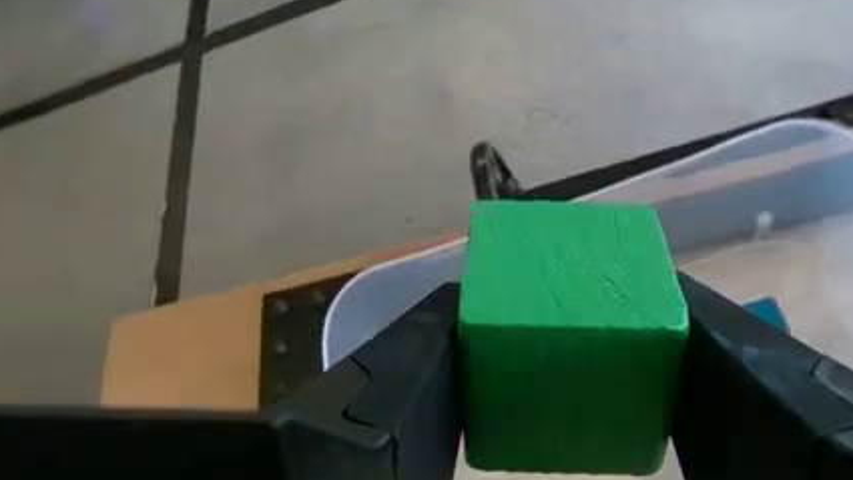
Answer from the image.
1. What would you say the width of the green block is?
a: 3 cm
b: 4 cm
a
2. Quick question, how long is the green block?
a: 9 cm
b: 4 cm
b
